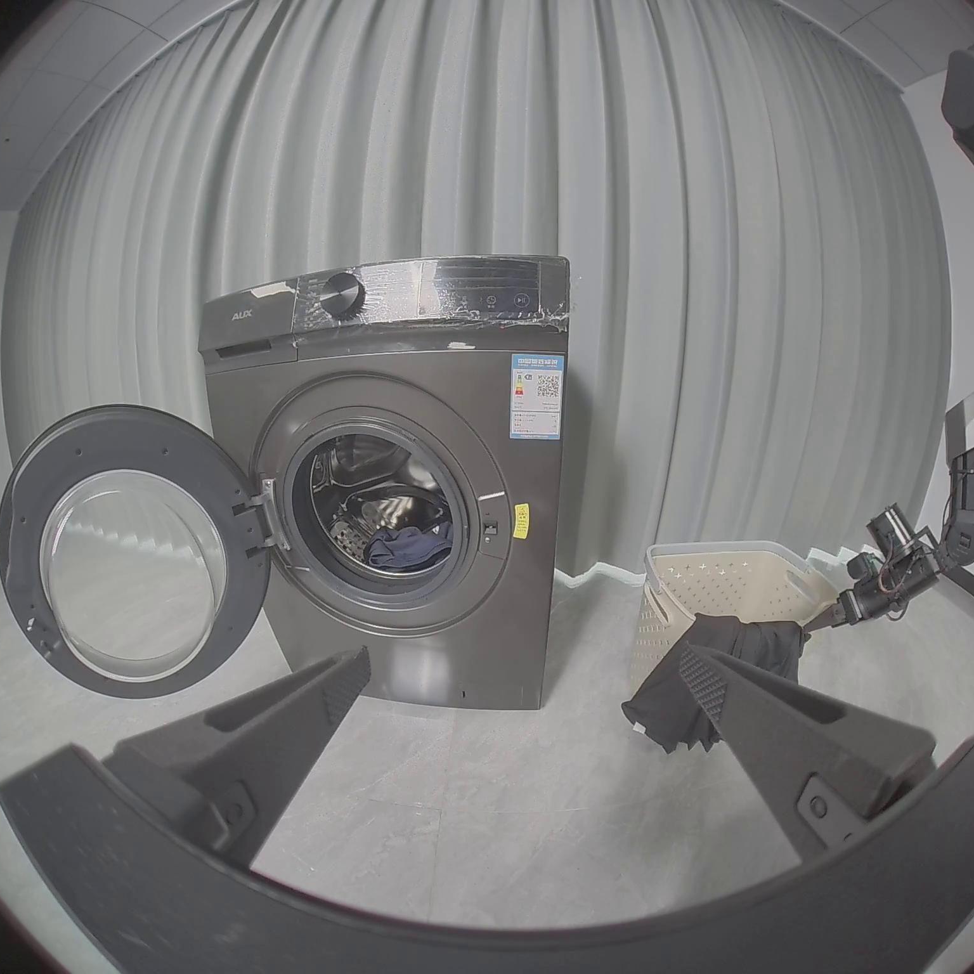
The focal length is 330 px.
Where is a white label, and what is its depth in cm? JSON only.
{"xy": [538, 376], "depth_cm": 41.2}
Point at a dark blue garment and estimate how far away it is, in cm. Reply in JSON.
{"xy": [411, 546], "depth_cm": 68.5}
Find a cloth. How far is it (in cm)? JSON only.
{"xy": [664, 708], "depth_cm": 46.8}
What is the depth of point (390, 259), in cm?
77.9
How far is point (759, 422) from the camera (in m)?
0.964
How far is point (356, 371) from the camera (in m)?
0.414
